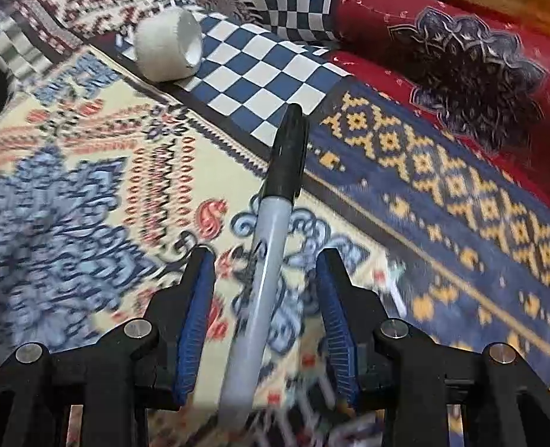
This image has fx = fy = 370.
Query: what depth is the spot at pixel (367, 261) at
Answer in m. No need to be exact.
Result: 0.13 m
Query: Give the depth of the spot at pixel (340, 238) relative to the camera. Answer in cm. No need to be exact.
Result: 14 cm
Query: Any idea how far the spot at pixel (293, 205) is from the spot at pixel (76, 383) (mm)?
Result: 100 mm
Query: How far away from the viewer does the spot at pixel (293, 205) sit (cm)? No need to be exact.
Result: 14 cm
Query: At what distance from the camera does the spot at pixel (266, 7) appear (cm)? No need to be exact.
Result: 28 cm
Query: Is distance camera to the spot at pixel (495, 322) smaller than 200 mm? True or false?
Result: True
